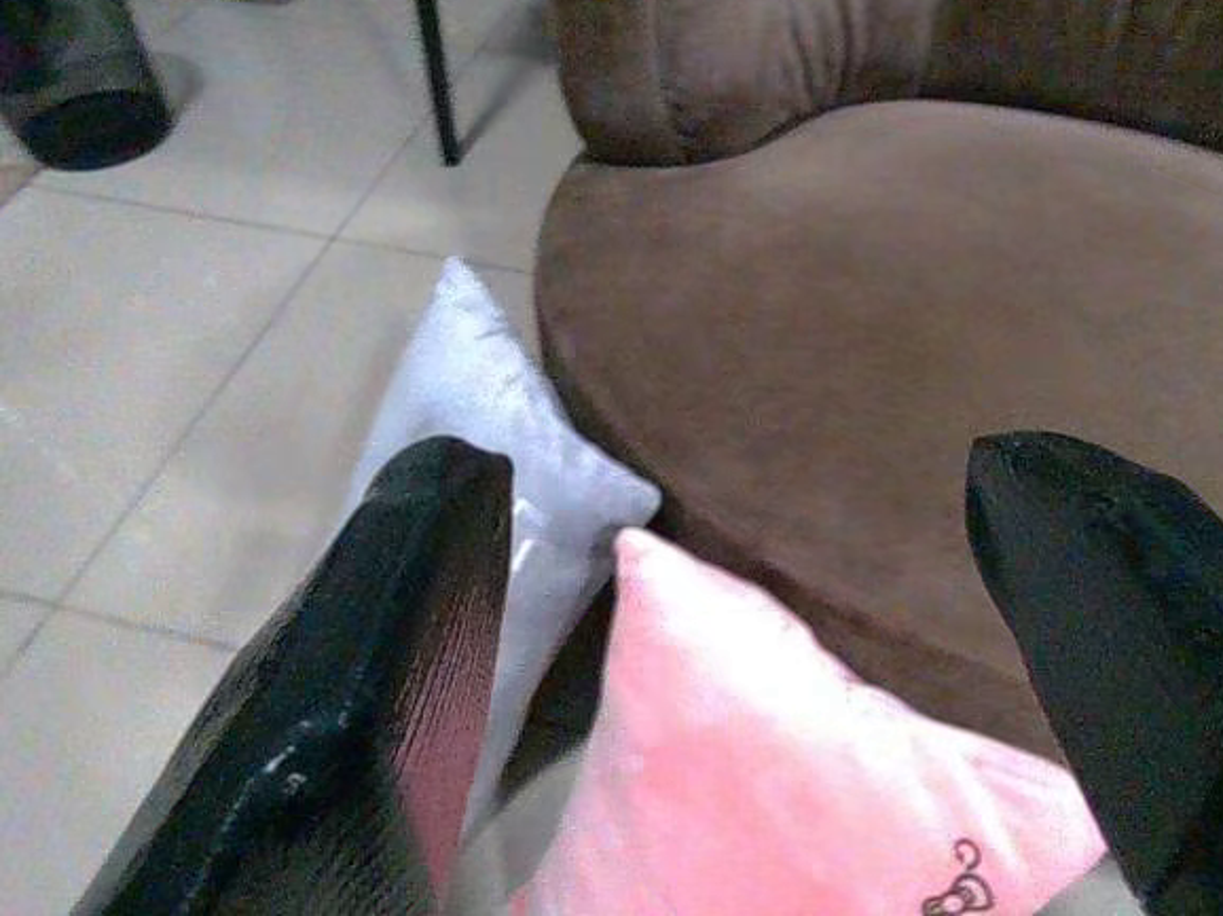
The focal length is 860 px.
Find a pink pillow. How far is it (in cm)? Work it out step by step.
Location: (754, 783)
Edge pixels: (596, 728), (1084, 871)
Apparent size = √((1084 - 596)² + (871 - 728)²) = 509 px
True size ≈ 25.0 cm
Depth = focal length · true size / apparent size = 860 · 25.0 / 509 = 42.2 cm
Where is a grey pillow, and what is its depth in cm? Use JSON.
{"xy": [468, 386], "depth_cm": 54.0}
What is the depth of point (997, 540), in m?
0.100
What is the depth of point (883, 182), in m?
0.613
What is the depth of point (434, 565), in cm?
7.2
